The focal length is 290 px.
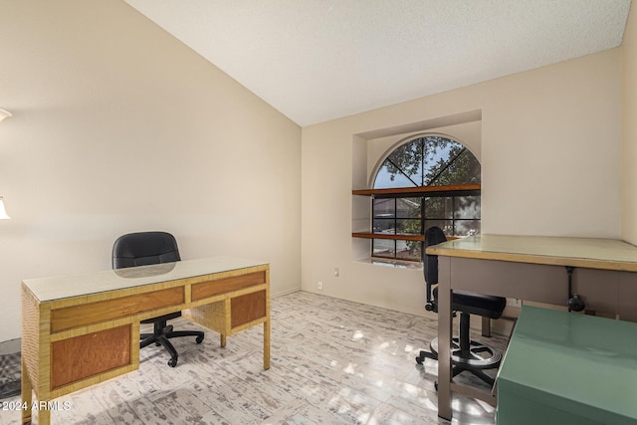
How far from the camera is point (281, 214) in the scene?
13.5 ft

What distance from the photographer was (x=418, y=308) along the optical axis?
3.24 meters

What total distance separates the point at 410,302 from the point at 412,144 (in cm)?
192

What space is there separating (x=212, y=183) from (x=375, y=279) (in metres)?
2.26

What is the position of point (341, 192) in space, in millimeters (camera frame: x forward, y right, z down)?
(3920, 314, -267)

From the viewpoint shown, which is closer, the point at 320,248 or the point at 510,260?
the point at 510,260

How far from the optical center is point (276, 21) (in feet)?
8.50

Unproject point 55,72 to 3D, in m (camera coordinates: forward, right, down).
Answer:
(2.33, -2.10, -1.12)

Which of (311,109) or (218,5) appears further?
(311,109)

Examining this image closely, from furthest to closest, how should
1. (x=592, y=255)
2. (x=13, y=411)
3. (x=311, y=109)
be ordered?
1. (x=311, y=109)
2. (x=13, y=411)
3. (x=592, y=255)

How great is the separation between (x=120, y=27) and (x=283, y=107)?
1887 millimetres

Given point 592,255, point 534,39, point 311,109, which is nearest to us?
point 592,255

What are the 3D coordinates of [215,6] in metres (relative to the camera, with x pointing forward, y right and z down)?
(2.54, -0.90, -1.79)

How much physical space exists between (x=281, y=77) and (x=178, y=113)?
1202 millimetres

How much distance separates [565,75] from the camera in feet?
7.95

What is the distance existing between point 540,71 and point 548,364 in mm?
2686

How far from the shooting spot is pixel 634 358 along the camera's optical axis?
33.2 inches

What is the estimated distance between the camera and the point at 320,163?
415cm

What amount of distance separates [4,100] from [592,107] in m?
4.48

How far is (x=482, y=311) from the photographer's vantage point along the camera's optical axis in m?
1.88

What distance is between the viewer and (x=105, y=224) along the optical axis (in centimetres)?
259

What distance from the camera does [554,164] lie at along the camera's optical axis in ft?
8.10

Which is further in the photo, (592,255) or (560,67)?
(560,67)
